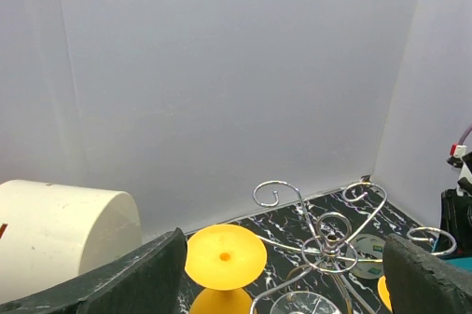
1. Distance of the big cream cylinder from the gripper fingertips? Use a full sentence.
The big cream cylinder sits 43.5 cm from the gripper's fingertips.
